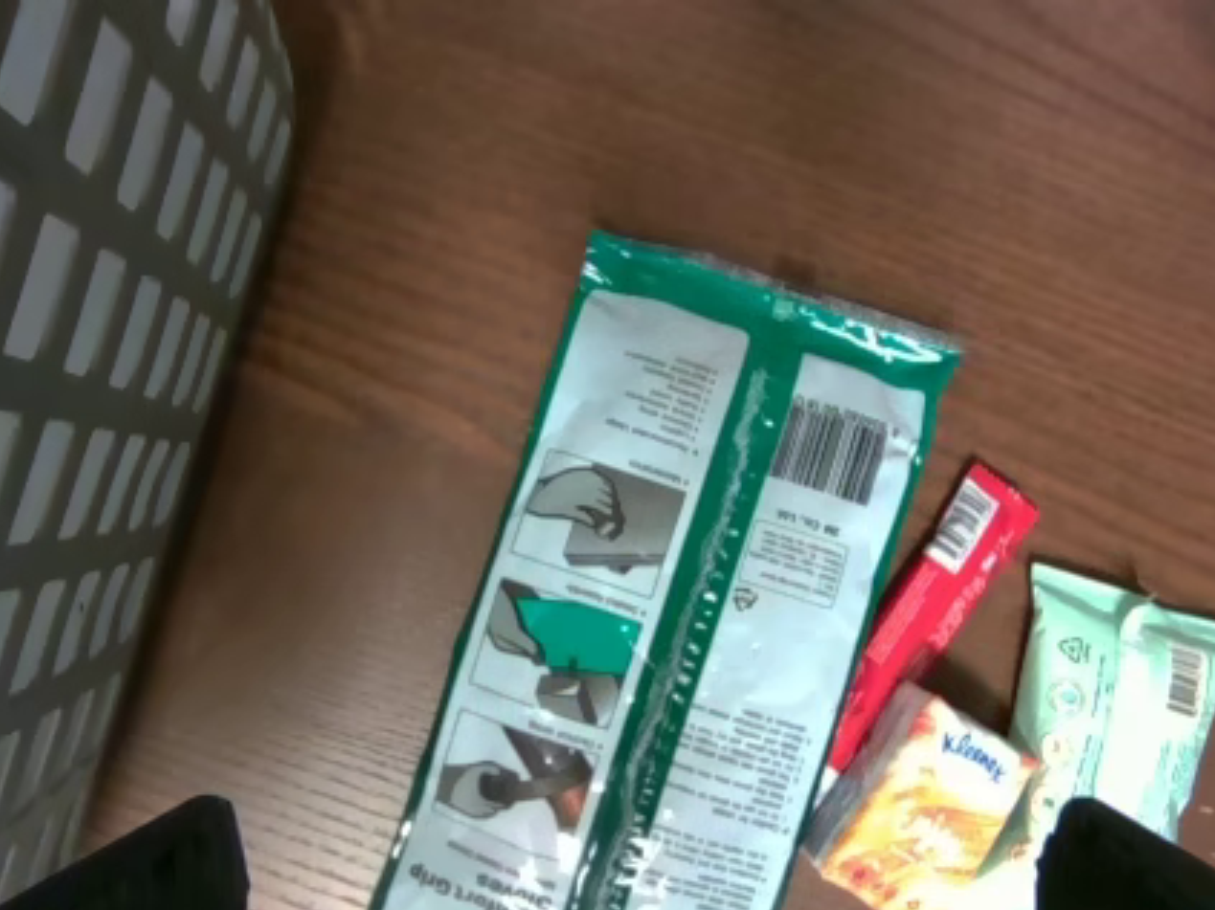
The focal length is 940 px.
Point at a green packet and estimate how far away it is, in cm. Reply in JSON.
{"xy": [578, 899], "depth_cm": 31.9}
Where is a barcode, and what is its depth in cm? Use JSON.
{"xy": [834, 446], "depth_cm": 32.8}
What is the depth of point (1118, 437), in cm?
35.7
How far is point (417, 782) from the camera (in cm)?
32.4
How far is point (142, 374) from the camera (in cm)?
22.4
